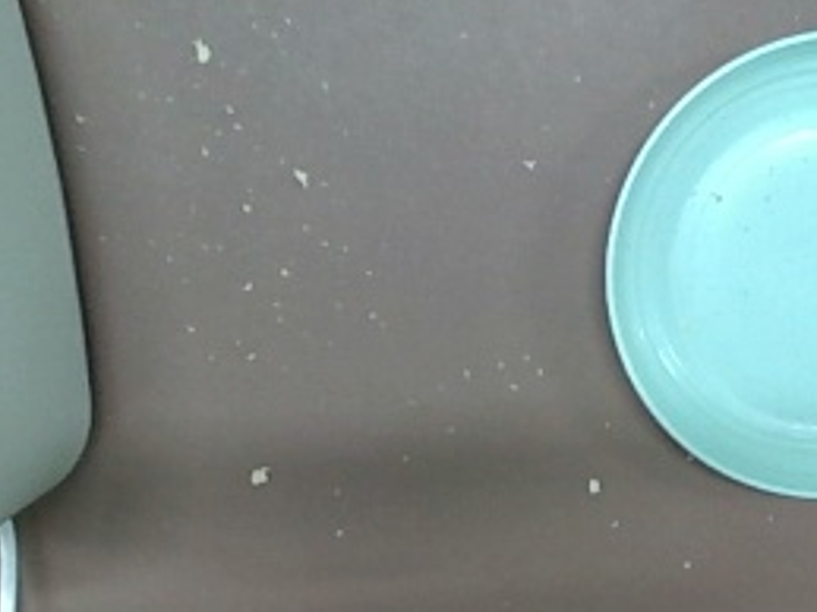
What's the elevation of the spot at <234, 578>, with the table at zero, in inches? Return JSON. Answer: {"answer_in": 0.0}
